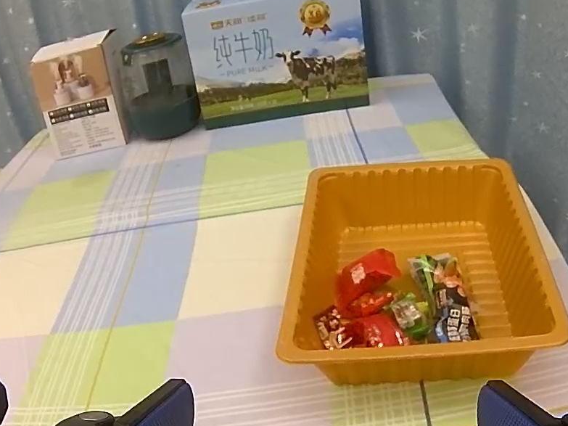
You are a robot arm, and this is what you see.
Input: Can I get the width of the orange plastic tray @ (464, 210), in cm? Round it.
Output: Roughly 22 centimeters.
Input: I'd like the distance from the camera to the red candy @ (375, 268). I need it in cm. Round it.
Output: That's 50 centimeters.
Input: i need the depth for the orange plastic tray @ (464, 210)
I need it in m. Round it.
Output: That's 0.59 meters.
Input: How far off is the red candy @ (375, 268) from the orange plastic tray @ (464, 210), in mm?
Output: I'd say 156 millimeters.
